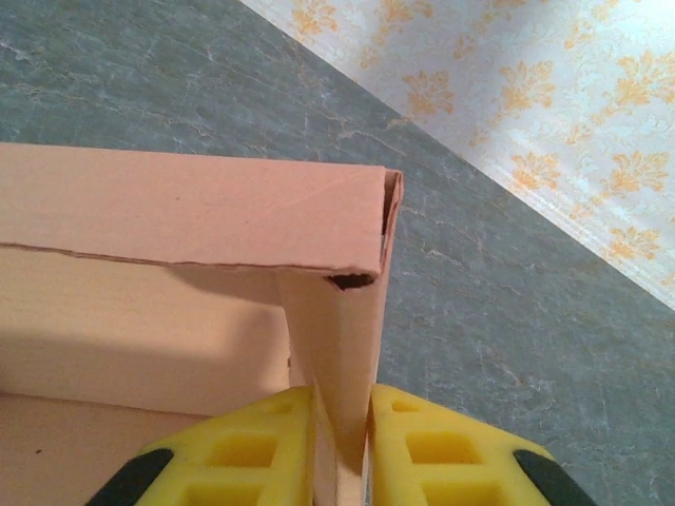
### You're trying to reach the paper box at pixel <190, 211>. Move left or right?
left

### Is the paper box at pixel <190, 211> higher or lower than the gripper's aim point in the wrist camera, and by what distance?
up 4.6 cm

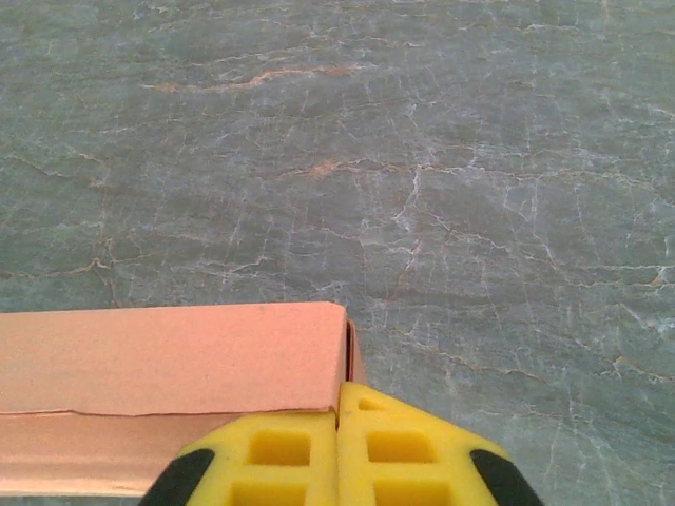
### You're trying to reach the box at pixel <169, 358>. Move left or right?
left

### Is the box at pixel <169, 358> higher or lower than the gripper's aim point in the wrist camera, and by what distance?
up 0.9 cm

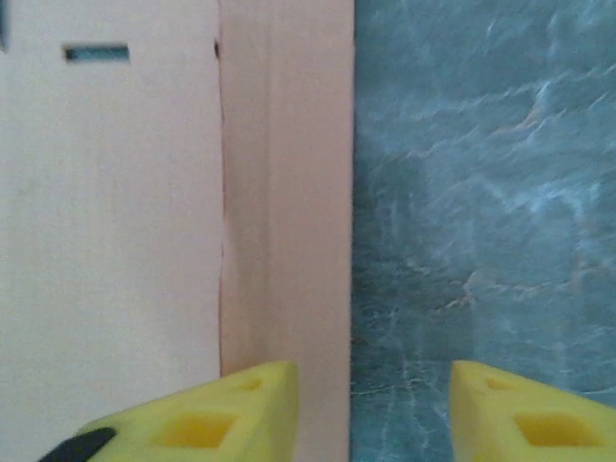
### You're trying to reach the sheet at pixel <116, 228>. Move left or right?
left

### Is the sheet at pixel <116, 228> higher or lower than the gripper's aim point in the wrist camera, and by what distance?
up 1.2 cm

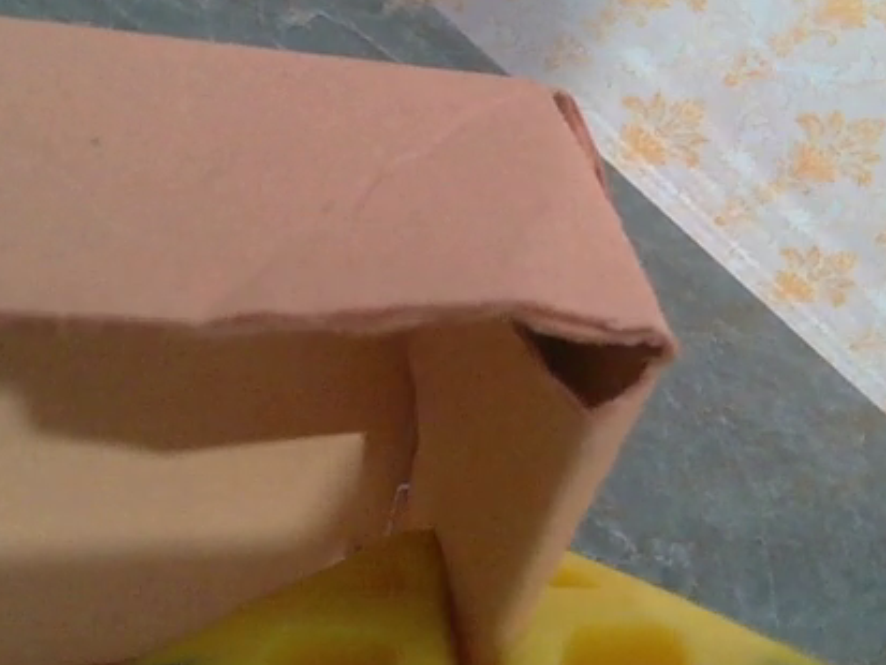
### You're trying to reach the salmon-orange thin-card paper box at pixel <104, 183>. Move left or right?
left

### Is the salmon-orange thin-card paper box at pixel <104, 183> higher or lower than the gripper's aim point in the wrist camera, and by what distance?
up 5.2 cm

